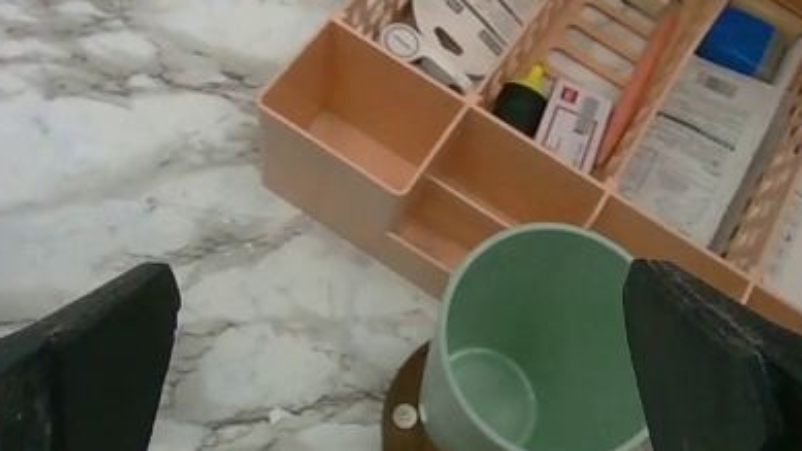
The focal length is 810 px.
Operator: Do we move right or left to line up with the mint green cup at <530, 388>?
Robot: Right.
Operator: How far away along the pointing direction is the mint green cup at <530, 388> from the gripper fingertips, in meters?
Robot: 0.093 meters.
